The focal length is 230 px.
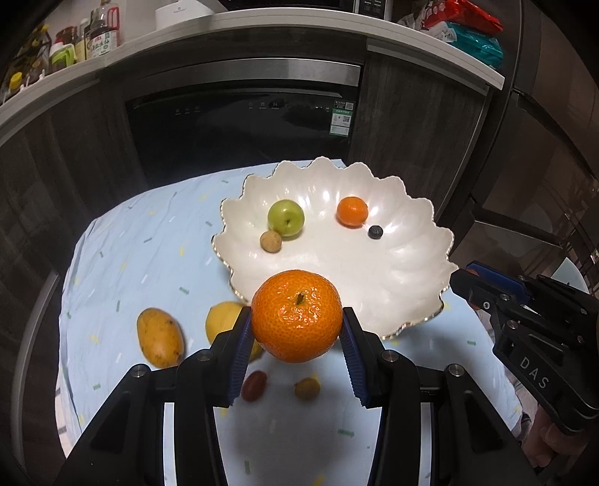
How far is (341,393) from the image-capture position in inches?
7.50

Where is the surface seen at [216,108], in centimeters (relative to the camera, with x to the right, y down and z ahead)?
(-18.4, -33.5, 42.9)

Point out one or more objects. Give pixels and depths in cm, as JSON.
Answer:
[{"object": "white scalloped ceramic bowl", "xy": [393, 269], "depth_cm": 28.0}, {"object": "pale blue confetti-print tablecloth", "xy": [124, 262], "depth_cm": 26.7}, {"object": "yellow-orange mango", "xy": [160, 337], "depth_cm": 18.3}, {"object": "dark blueberry", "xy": [375, 232], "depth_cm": 30.9}, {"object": "small green apple", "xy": [285, 218], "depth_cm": 28.3}, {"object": "yellow lemon", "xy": [225, 322], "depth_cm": 18.6}]

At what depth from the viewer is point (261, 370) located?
20.4 centimetres

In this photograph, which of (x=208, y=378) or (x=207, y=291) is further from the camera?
(x=207, y=291)

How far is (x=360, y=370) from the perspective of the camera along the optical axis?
0.076 meters

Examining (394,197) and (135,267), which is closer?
(135,267)

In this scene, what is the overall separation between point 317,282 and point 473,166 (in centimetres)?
62.0

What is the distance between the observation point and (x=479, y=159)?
41.5 cm

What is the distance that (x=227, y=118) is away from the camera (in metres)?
0.451

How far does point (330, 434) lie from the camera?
162 millimetres

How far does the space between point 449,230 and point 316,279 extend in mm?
230

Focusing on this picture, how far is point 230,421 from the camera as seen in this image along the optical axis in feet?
0.545

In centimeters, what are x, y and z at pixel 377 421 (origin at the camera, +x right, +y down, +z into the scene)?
(7.9, 16.2, 16.9)

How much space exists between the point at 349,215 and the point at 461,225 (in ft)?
1.442

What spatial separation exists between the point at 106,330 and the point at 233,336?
0.242 m

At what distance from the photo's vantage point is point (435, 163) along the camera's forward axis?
485 mm
